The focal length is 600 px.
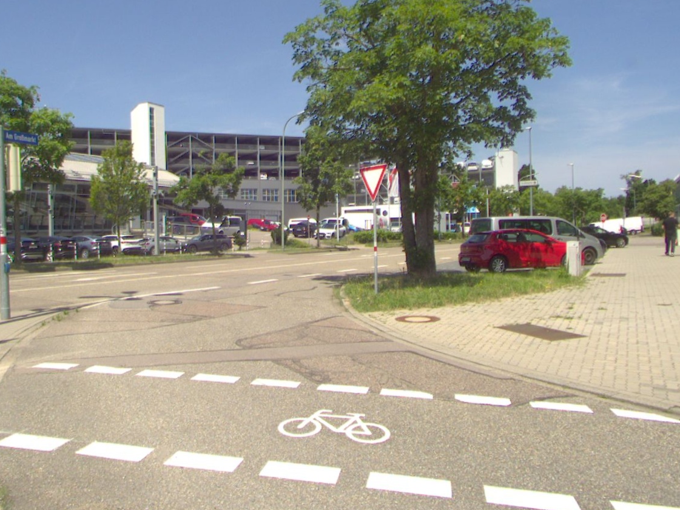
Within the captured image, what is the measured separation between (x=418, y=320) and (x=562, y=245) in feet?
38.4

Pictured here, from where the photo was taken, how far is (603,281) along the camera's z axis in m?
17.2

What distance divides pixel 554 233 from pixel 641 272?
430cm

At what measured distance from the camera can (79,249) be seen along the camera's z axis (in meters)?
34.1

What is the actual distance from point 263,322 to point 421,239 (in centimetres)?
645

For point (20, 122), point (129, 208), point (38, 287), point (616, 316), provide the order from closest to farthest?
1. point (616, 316)
2. point (38, 287)
3. point (20, 122)
4. point (129, 208)

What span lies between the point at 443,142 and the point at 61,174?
18828mm

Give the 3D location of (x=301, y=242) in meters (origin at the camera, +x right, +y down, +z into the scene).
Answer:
(-3.36, -1.01, 50.16)

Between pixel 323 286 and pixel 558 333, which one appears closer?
pixel 558 333

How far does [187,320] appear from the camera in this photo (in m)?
10.7

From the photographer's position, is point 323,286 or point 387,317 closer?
point 387,317

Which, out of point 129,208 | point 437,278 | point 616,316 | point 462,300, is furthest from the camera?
point 129,208

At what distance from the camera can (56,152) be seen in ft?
74.1

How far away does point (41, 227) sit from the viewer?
48.3m

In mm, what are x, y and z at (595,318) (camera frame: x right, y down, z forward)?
(4208, 1002, 10763)

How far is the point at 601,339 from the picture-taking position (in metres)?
8.98

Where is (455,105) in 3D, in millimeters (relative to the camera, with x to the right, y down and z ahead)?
(2472, -3157, 13518)

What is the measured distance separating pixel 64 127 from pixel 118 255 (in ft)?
40.3

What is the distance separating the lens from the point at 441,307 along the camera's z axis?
12.4 metres

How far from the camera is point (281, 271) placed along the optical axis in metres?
24.2

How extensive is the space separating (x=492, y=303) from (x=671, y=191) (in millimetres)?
81519

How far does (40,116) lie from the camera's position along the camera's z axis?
75.2 feet

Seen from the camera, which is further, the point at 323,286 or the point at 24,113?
the point at 24,113
